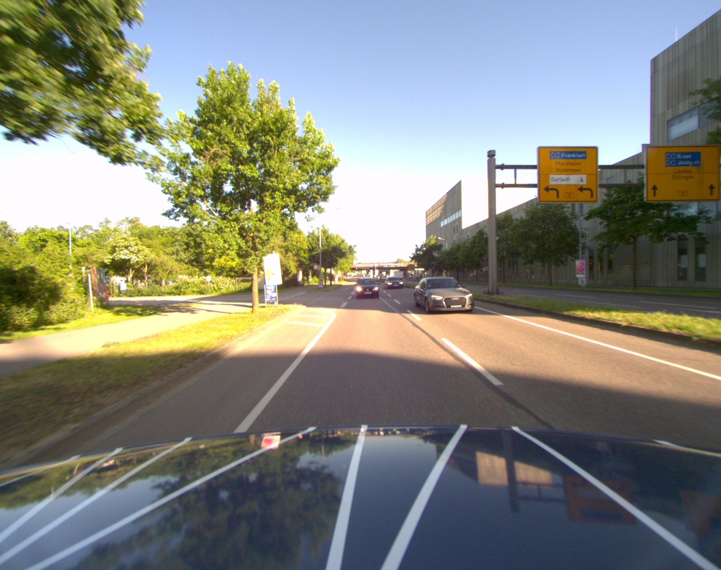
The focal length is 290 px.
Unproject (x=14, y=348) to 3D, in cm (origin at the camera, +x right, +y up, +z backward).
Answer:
(-870, -158, -756)

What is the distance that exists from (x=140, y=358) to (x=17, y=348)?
4.00 m

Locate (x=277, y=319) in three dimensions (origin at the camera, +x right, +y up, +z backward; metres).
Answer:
(-3.15, -1.29, -11.30)

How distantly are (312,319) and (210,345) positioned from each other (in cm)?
514

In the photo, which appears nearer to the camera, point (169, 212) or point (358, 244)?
point (169, 212)

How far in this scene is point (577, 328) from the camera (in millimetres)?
8081

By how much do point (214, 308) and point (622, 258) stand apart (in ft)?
129

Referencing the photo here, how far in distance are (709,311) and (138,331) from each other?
2136 centimetres

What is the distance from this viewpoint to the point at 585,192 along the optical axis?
15.2 metres

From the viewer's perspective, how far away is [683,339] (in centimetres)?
579

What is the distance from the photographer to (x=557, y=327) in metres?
8.27

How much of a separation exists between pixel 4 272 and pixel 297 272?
4062 cm

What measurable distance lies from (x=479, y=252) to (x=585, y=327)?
44.4 m

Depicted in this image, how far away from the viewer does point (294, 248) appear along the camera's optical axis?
63.3m

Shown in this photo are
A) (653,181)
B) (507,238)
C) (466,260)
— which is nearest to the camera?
(653,181)

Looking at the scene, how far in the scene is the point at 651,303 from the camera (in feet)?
48.9

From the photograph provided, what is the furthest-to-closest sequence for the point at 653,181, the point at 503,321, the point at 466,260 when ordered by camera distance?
the point at 466,260, the point at 653,181, the point at 503,321

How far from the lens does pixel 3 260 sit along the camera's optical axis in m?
11.7

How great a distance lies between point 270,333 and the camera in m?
9.20

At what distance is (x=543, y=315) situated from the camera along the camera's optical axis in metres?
9.82

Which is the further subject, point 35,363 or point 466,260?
point 466,260

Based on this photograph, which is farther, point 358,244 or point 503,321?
point 358,244

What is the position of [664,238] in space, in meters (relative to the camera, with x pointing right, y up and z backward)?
(24.54, 3.75, -23.25)
